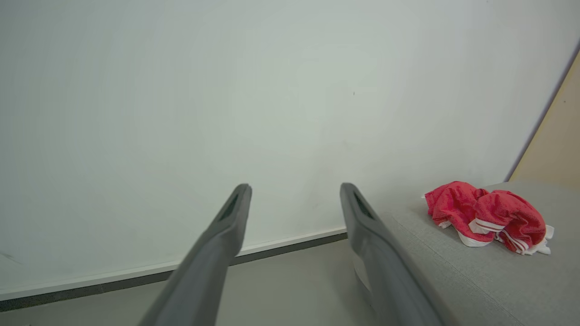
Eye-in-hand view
Operator: Does the spot at 84,11 or the spot at 106,124 sit farther from the camera?
Robot: spot at 106,124
Operator: Does the spot at 122,93 or the spot at 458,69 sit farther from the camera?
Robot: spot at 458,69
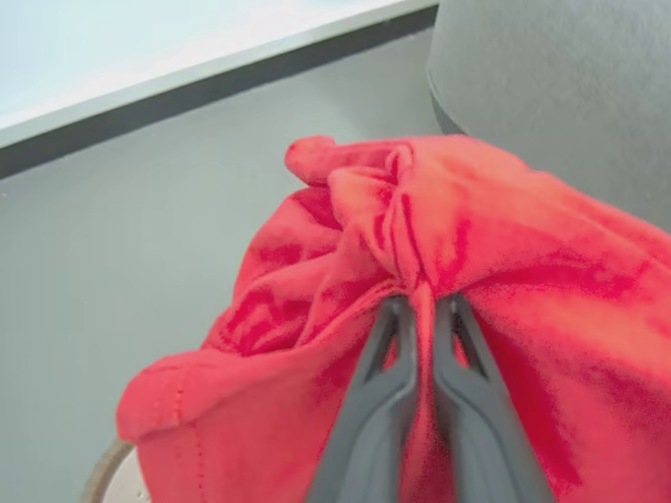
Operator: Does the spot at 233,256 or the spot at 285,42 sit farther from the camera?
Robot: spot at 285,42
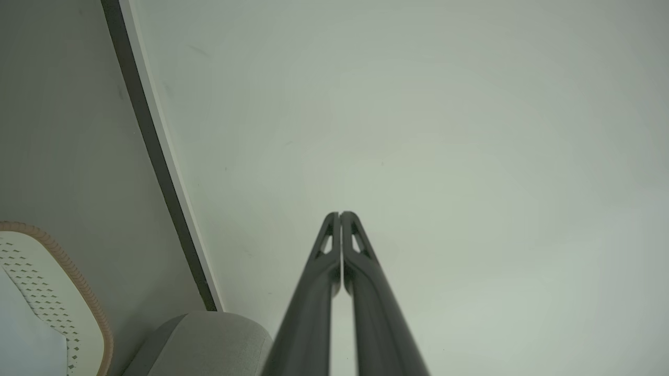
Operator: Does the spot at 402,212 or the spot at 239,61 sit farther from the camera?
Robot: spot at 402,212
